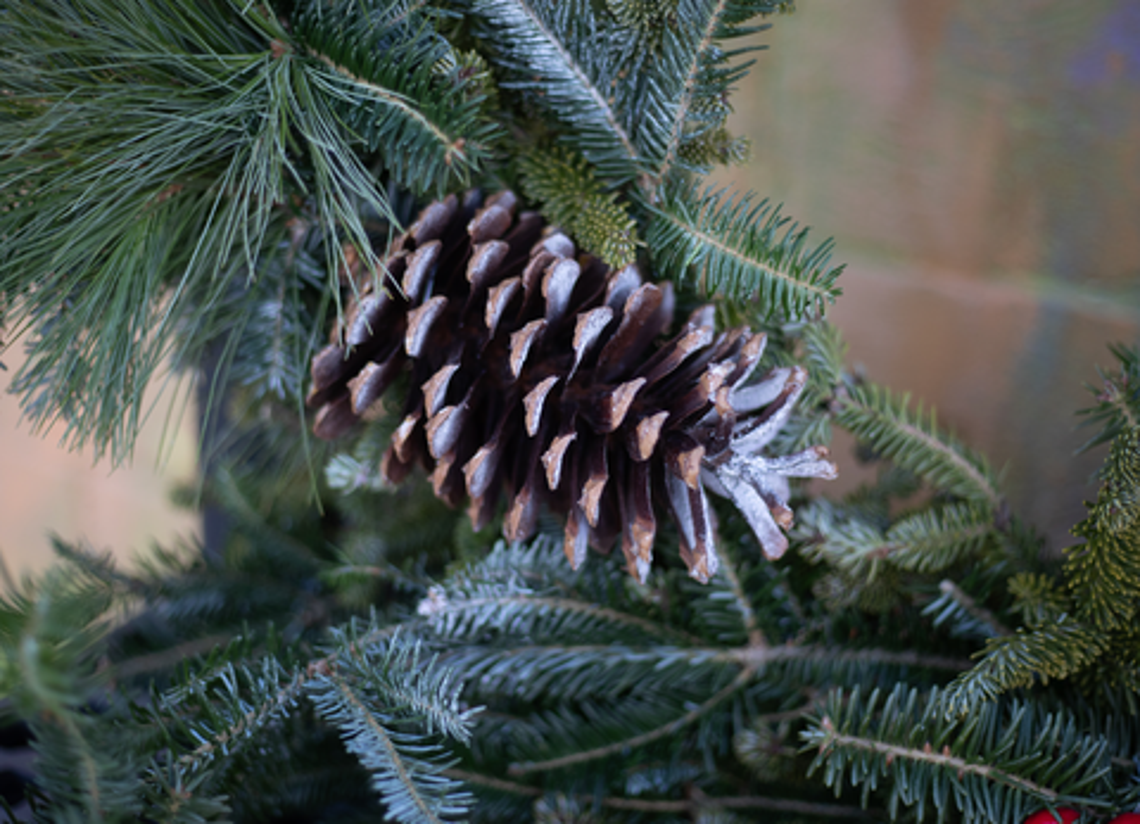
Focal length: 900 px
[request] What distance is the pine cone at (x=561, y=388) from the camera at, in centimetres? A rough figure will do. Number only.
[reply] 19
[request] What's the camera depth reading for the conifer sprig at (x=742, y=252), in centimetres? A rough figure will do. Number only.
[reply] 19
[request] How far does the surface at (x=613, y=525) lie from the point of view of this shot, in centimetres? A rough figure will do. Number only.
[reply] 20
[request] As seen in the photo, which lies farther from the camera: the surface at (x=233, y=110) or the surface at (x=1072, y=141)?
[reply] surface at (x=1072, y=141)
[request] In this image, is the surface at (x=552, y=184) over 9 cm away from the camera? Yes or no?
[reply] Yes.
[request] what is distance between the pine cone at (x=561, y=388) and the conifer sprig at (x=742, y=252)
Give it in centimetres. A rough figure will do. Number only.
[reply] 5
